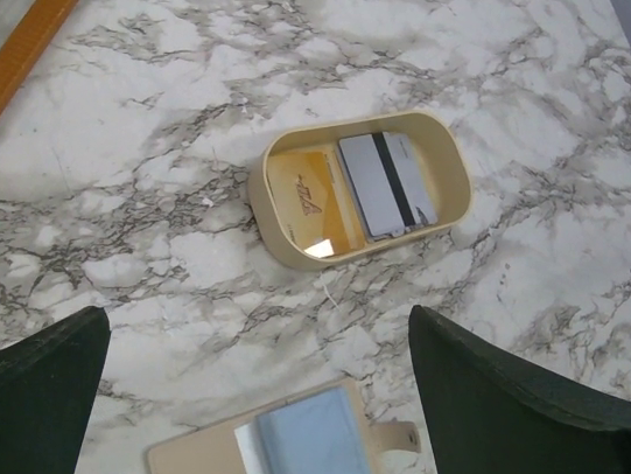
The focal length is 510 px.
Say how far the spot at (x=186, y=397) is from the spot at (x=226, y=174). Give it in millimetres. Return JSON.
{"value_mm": 166}
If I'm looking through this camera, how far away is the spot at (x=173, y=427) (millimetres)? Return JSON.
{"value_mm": 320}
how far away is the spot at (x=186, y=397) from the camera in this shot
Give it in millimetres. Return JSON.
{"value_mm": 328}
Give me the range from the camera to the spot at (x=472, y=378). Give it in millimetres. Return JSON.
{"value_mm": 103}
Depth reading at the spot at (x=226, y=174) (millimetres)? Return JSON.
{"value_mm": 385}
